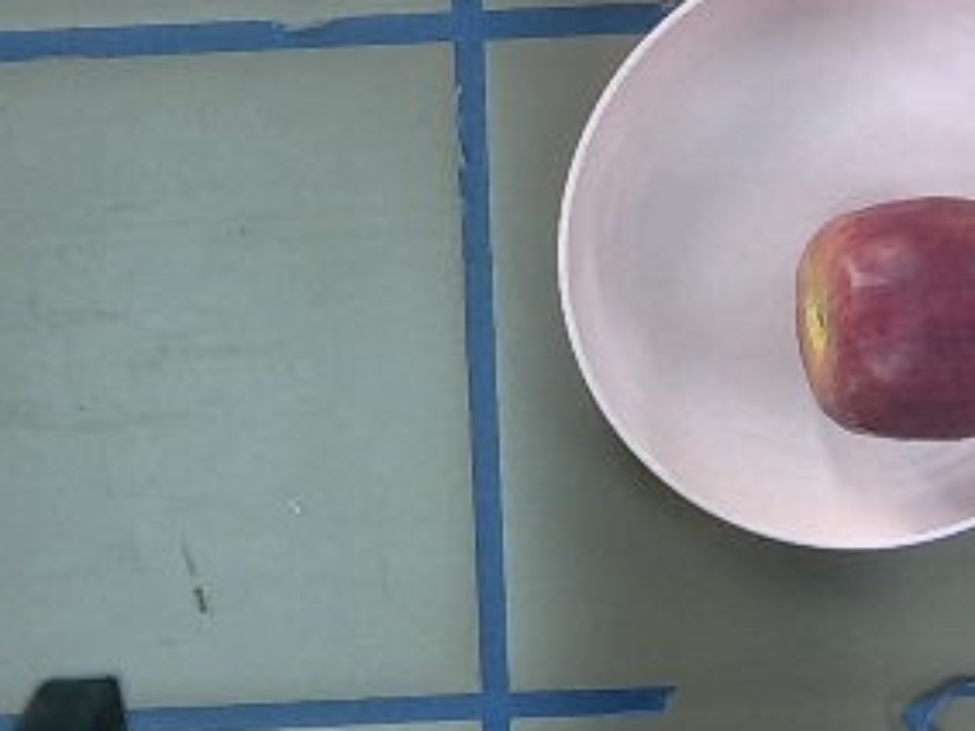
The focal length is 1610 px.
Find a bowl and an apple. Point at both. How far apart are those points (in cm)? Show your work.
Bowl: at (852, 70), depth ~ 52.4 cm
Apple: at (921, 294), depth ~ 46.4 cm
Difference across the image ~ 7.4 cm
Depth difference = 52.4 - 46.4 = 6.0 cm
Total distance = sqrt(difference across the image**2 + depth difference**2) = sqrt(7.4**2 + 6.0**2) = 9.5 cm
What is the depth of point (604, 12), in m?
0.52
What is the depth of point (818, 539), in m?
0.53
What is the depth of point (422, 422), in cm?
54.7
